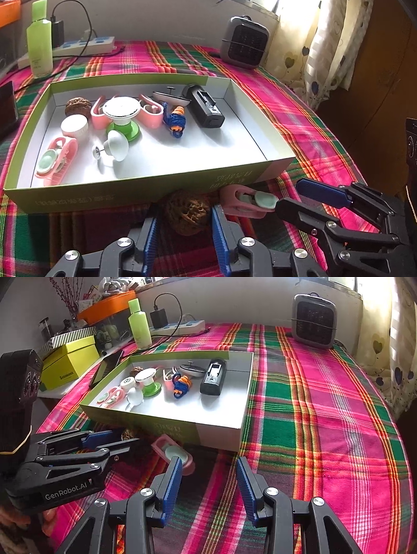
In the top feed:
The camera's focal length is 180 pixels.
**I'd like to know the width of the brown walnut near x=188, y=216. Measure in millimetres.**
29 mm wide.

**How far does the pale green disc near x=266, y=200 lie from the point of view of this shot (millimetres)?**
About 128 mm from the camera.

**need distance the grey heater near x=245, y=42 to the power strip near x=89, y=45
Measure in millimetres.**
approx 363 mm

